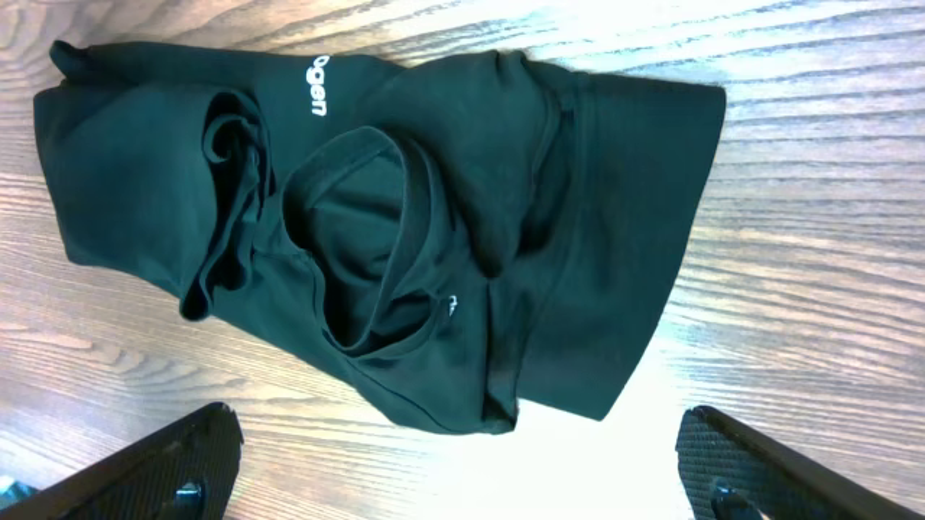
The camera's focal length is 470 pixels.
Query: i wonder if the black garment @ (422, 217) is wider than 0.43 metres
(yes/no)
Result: no
